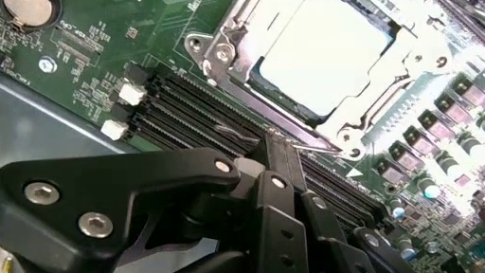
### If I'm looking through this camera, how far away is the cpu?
0.158 metres

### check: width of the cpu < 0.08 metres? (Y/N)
Y

